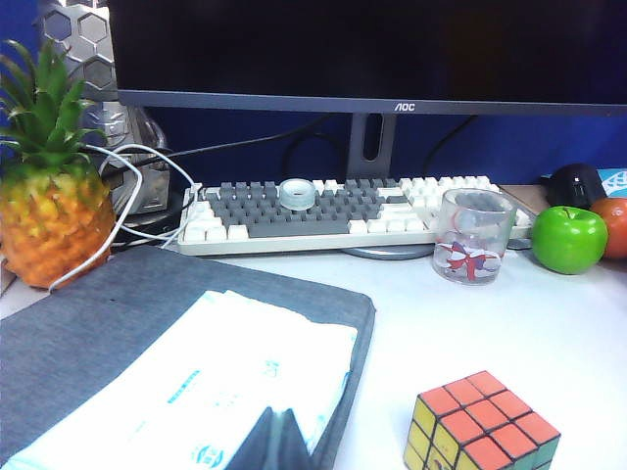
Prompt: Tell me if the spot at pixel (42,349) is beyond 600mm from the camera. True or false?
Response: False.

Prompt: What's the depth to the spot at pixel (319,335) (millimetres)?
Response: 300mm.

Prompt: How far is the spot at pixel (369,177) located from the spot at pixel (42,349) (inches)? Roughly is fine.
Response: 18in.

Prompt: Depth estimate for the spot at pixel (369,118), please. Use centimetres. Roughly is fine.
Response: 61cm.

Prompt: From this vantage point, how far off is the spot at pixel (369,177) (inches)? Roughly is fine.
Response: 26in.

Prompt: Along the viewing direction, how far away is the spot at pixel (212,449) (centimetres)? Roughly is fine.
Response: 21cm.

